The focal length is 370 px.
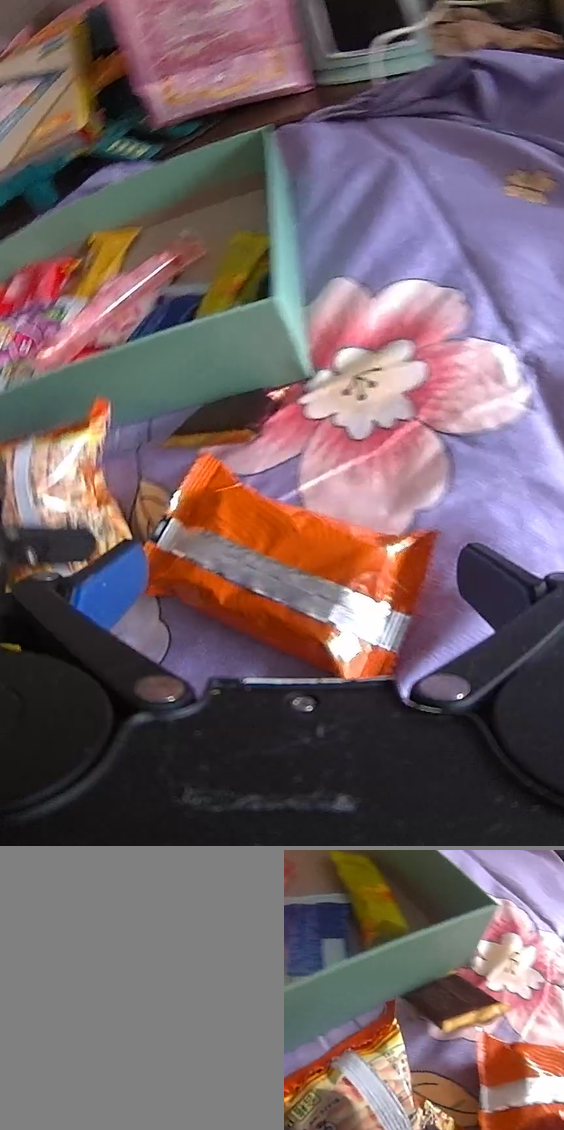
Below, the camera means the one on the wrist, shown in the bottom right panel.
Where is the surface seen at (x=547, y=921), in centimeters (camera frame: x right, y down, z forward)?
(11.8, -6.6, 33.0)

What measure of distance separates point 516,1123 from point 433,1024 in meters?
0.080

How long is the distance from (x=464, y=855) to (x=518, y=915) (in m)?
0.089

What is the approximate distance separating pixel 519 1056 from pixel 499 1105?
0.029 meters

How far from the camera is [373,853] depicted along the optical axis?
30.0 centimetres

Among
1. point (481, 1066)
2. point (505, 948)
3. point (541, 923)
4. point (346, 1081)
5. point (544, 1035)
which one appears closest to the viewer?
point (346, 1081)

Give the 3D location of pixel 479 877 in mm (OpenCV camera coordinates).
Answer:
(56, -109, 339)

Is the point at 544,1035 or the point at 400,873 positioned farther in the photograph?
the point at 400,873

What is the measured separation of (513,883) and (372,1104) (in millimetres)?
296

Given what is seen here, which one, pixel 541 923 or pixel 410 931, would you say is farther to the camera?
pixel 541 923

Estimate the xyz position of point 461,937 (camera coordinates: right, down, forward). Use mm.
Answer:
(23, -32, 224)

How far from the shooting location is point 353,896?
25.1 cm

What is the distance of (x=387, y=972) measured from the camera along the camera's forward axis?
0.648 ft

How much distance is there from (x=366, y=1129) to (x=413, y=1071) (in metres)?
0.086

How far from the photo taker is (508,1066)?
0.190 metres

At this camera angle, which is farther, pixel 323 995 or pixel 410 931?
pixel 410 931

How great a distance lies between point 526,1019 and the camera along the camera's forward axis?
24.8cm

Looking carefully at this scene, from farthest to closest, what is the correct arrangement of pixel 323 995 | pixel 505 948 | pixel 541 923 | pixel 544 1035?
1. pixel 541 923
2. pixel 505 948
3. pixel 544 1035
4. pixel 323 995

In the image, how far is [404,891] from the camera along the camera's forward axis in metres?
0.289

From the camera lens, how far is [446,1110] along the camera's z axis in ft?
0.634

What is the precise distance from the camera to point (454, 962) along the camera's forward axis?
0.801 ft

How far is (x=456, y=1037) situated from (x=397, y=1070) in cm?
9.3

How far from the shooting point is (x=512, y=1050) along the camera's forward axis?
0.196m
